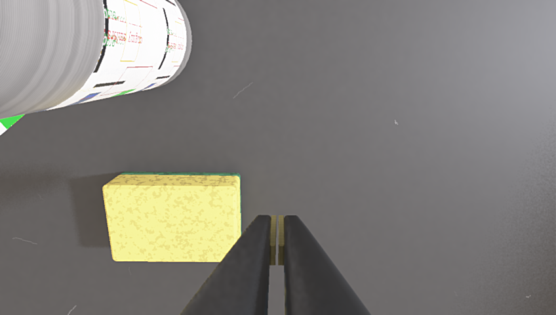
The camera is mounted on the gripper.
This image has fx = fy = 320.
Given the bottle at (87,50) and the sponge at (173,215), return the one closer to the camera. Pretty sure it's the bottle.
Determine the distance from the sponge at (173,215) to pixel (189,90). I get 8.7 cm.
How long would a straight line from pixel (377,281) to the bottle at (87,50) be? Around 26.2 cm.
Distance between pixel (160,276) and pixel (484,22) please ~30.6 cm
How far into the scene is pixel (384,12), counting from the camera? 21.4 cm.
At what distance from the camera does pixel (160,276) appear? 26.8 cm.
